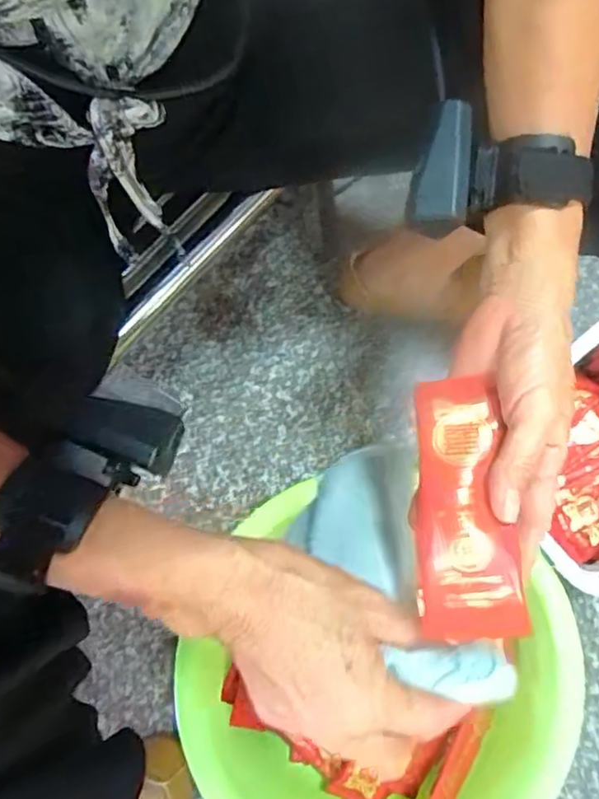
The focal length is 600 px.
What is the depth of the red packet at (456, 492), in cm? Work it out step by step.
Edge pixels: (441, 379), (477, 640)
True span ~ 13.3 cm
Span in the image = sqrt((477 - 441)**2 + (640 - 379)**2) = 263 px
Depth = focal length * true span / span in the image = 600 * 13.3 / 263 = 30.3 cm
